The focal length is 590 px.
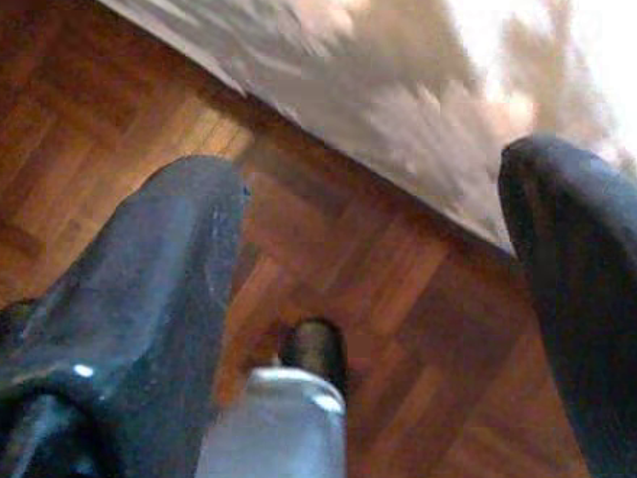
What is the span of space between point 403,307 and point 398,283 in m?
0.029

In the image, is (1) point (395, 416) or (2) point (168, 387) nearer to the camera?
(2) point (168, 387)

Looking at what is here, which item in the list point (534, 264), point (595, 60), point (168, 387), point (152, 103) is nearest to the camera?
point (168, 387)

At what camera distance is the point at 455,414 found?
677mm

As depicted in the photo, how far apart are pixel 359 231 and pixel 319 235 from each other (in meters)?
0.048

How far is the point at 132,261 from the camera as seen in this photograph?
0.212ft

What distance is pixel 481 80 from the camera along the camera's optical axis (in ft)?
0.789

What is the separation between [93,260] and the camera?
0.067 metres

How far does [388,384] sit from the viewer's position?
0.679 metres

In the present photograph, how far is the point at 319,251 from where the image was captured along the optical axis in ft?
2.223

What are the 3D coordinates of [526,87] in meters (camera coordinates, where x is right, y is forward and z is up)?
(0.087, 0.230, 0.063)

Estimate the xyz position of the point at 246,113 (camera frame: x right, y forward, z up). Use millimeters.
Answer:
(-81, 668, 145)

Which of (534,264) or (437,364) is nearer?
(534,264)

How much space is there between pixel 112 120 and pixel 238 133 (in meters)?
0.145

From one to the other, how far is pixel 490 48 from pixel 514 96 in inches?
1.13

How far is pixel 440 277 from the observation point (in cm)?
67.5

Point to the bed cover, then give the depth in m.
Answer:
(385, 32), 0.246 m

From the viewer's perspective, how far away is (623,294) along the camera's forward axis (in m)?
0.063
